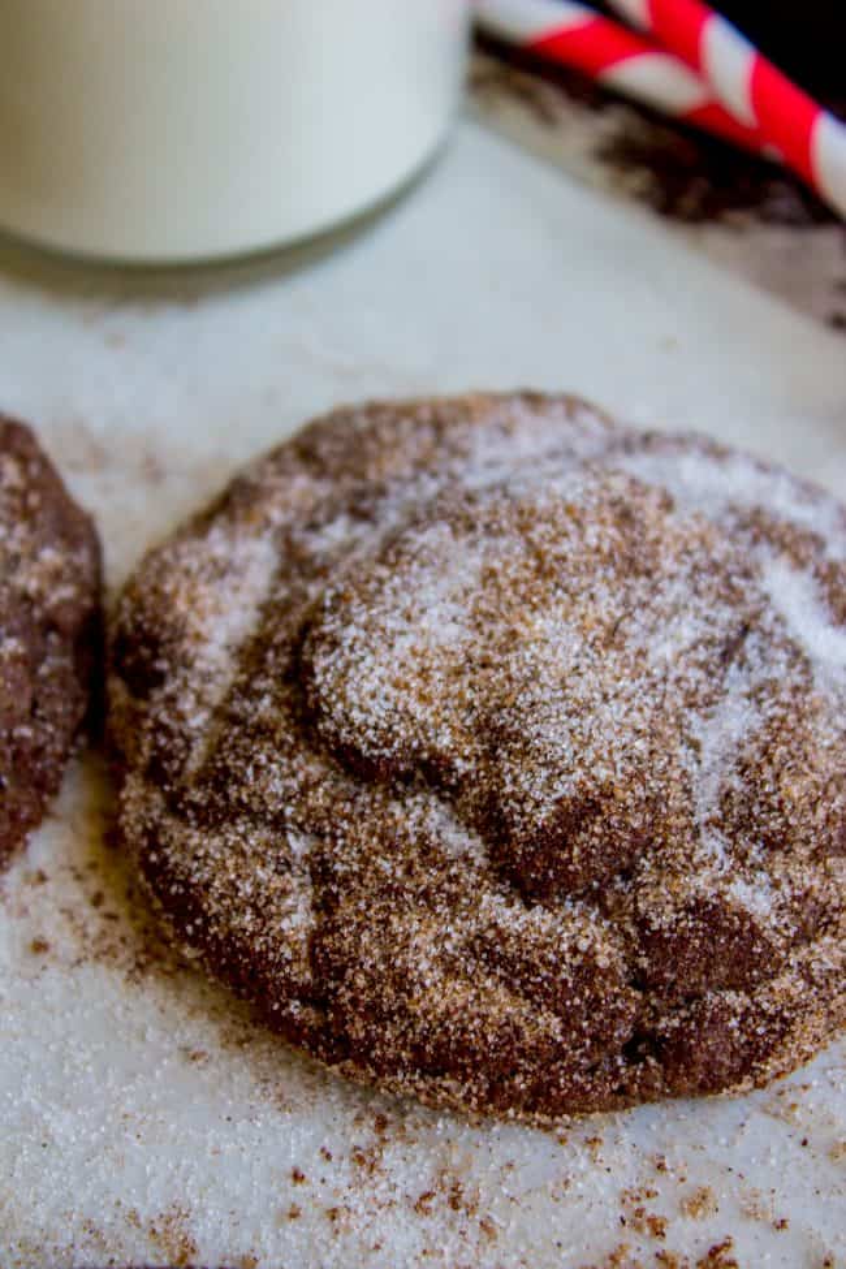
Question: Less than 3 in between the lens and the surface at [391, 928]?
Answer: No

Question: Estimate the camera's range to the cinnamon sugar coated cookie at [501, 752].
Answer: 19.6 cm

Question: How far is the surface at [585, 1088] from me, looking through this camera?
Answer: 19.3 cm

